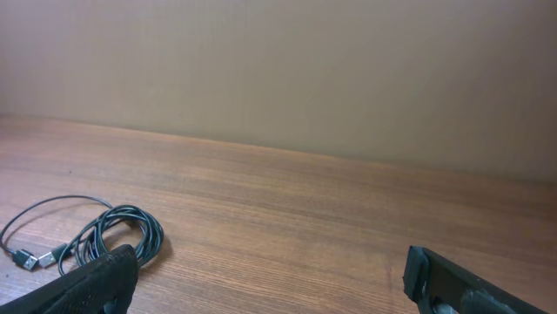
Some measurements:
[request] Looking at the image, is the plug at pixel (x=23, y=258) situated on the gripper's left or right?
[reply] Left
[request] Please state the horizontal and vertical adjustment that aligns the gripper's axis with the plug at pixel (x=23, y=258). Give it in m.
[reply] 0.284 m left / 0.164 m down
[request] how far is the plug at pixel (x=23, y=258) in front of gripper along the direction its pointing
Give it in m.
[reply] 0.165 m
